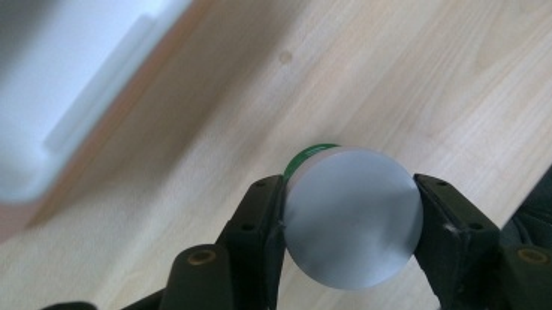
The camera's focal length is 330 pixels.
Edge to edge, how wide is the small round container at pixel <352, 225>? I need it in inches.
The real width of the small round container at pixel <352, 225> is roughly 1.6 in.
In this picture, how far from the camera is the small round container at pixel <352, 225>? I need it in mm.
Measured from the camera, the small round container at pixel <352, 225> is 90 mm away.
